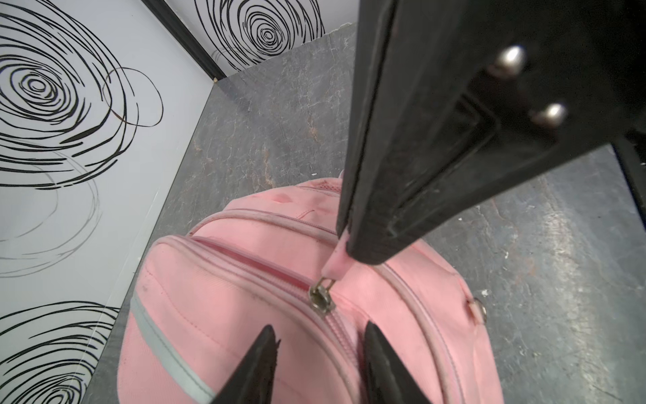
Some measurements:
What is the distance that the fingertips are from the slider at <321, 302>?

The slider at <321, 302> is 0.013 m away.

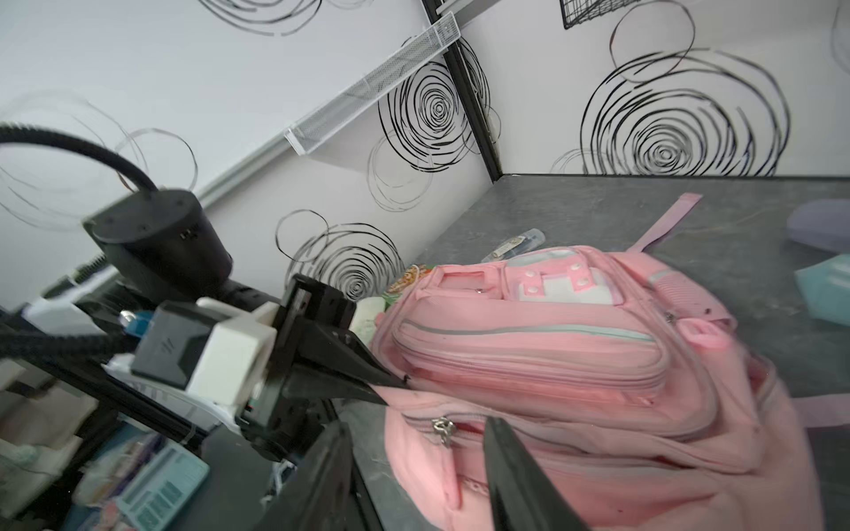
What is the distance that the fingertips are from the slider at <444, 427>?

The slider at <444, 427> is 0.087 m away.

